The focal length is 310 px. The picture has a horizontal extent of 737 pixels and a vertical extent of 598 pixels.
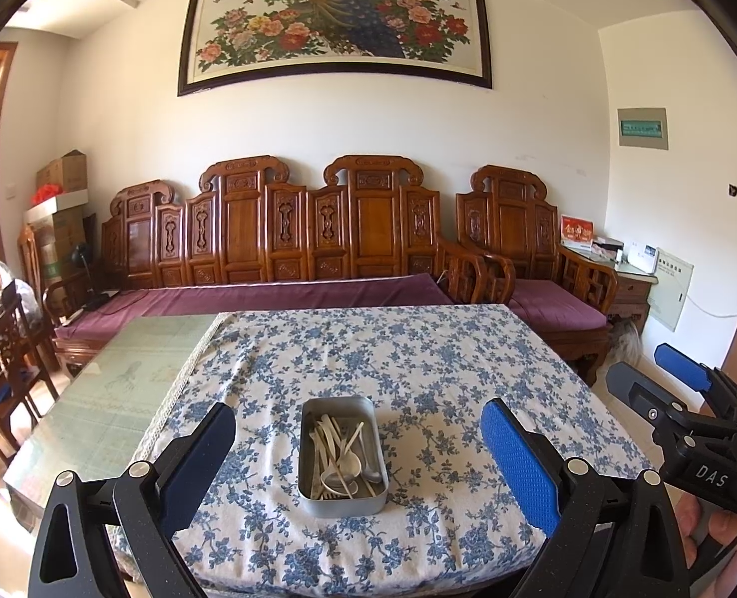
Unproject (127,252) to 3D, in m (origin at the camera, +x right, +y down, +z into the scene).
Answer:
(-1.482, -0.318, 1.451)

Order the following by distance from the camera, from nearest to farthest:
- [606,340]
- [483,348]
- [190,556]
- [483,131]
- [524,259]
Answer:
[190,556] → [483,348] → [606,340] → [483,131] → [524,259]

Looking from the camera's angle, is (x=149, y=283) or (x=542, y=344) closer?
(x=542, y=344)

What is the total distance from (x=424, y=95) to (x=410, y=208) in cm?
67.2

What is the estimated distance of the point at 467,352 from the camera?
0.750m

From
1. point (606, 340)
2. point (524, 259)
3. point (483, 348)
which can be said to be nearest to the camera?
point (483, 348)

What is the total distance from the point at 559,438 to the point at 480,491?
0.694 feet

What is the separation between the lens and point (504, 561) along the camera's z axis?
0.873ft

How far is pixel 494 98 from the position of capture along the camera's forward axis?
1411 millimetres

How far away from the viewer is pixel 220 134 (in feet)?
4.527

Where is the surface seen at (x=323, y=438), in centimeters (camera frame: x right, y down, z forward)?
(-7.4, 23.1, 46.9)

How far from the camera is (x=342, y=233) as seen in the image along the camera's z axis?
155.6cm

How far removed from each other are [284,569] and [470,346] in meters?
0.668

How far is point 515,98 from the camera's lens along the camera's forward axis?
140.9 centimetres

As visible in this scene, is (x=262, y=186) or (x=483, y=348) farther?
(x=262, y=186)

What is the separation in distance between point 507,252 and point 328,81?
4.528ft

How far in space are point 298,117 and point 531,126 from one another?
136.4cm

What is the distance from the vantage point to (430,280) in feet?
5.014

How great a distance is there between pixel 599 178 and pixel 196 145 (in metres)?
2.591

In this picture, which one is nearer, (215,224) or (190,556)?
(190,556)

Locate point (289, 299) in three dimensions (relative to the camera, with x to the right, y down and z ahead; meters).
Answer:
(-0.351, -0.002, 1.335)

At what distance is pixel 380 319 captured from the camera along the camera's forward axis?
2.989 ft

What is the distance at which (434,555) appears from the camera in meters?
0.285
